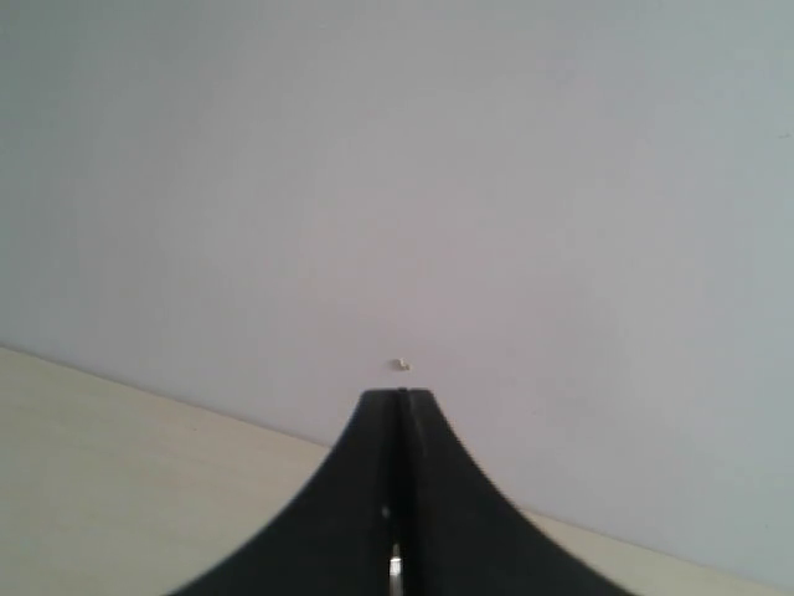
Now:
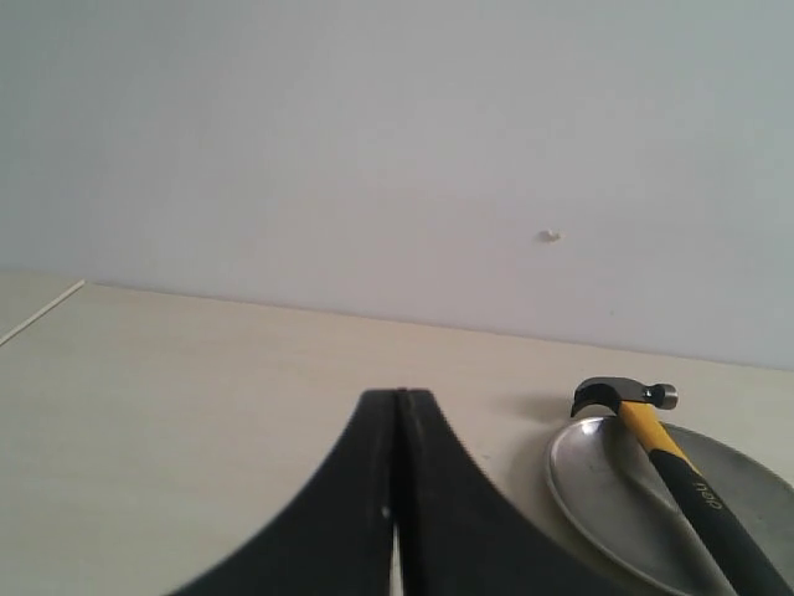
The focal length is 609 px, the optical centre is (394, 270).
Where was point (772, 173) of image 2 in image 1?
[592, 353]
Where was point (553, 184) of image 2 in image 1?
[413, 320]
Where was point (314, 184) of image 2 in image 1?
[186, 267]
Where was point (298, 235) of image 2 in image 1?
[156, 312]
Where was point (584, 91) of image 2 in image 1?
[455, 247]
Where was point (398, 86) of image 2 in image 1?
[292, 199]
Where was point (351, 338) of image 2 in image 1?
[184, 430]
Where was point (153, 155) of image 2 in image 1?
[20, 200]
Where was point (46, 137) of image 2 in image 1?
out of view
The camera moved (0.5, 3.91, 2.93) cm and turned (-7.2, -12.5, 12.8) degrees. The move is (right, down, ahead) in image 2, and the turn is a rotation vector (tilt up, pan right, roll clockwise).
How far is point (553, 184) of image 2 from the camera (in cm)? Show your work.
Same point in image 1: (413, 320)
Lens distortion: small
Without the rotation = (413, 320) rotated by (7.2, 12.5, -12.8) degrees = (550, 223)
Shift in y = 223 - 184 = 39 px
Pixels from centre = 223 - 270 = -47 px
Depth = (focal length × move down - pixels from centre × move ahead) / shift = (609 × 3.91 - (-47) × 2.93) / 39 = (2381.19 - (-137.71)) / 39 = 2518.9 / 39 = 64.6 cm
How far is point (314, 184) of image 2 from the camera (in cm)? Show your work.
Same point in image 1: (186, 267)
Lens distortion: small
Without the rotation = (186, 267) rotated by (7.2, 12.5, -12.8) degrees = (321, 222)
Shift in y = 222 - 184 = 38 px
Pixels from centre = 222 - 270 = -48 px
Depth = (focal length × move down - pixels from centre × move ahead) / shift = (609 × 3.91 - (-48) × 2.93) / 38 = (2381.19 - (-140.64)) / 38 = 2521.83 / 38 = 66.4 cm
